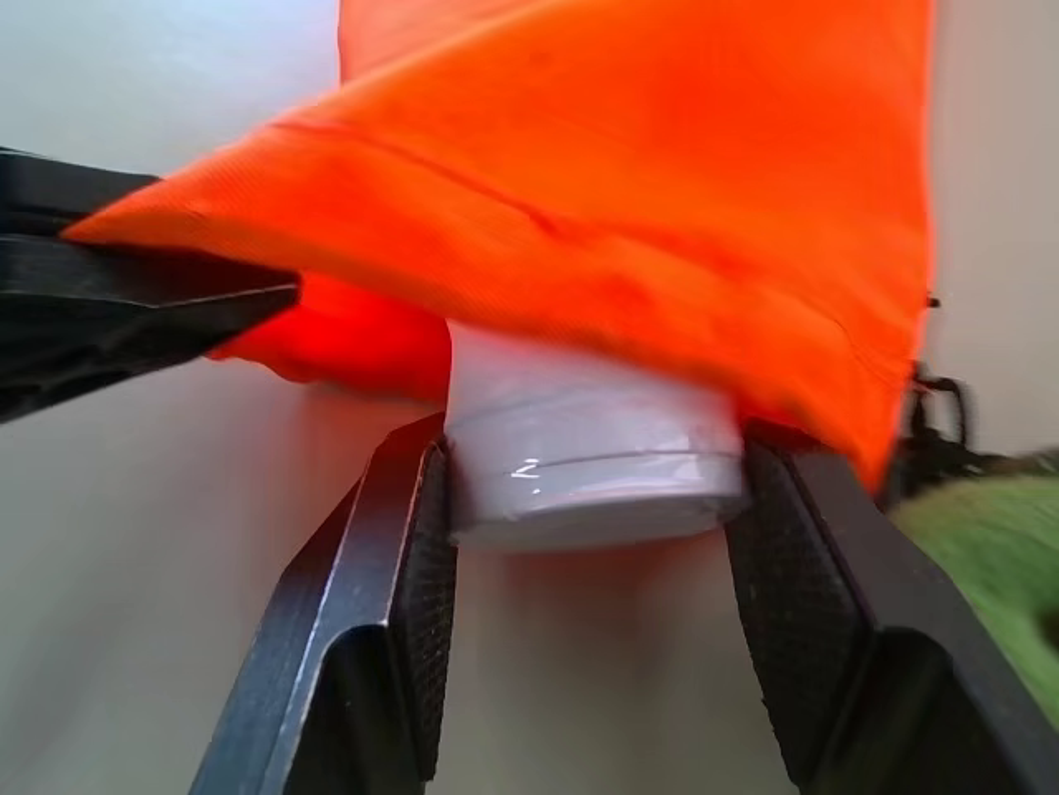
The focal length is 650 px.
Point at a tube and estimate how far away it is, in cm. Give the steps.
Location: (593, 452)
Edges: (448, 436), (741, 466)
Size in pixels = √((741 − 448)² + (466 − 436)²) = 295 px
Physical size ≈ 3.5 cm
Depth = focal length × physical size ÷ size in pixels = 650 × 3.5 ÷ 295 = 7.7 cm
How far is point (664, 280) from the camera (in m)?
0.079
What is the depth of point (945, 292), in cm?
12.3
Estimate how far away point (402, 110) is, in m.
0.075
